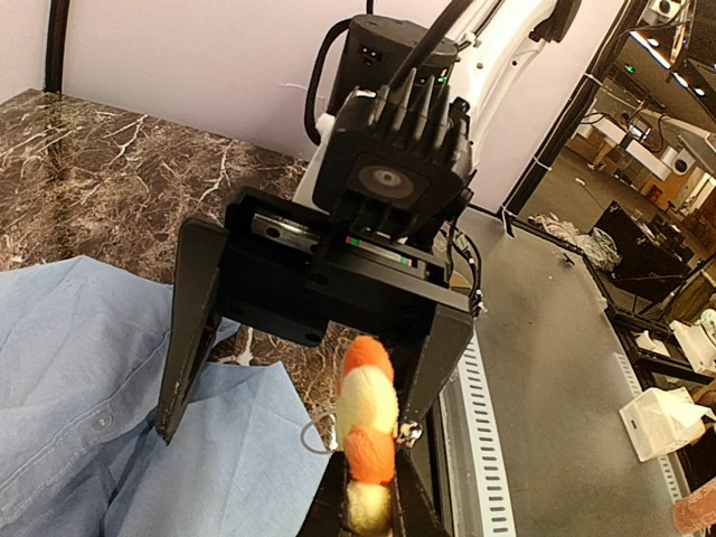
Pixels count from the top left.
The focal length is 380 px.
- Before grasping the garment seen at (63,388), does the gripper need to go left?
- yes
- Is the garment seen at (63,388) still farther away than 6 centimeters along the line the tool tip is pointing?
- no
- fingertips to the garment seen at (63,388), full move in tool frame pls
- 14.0 centimeters left, 2.3 centimeters down, 4.2 centimeters forward
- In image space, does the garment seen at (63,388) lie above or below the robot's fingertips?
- above
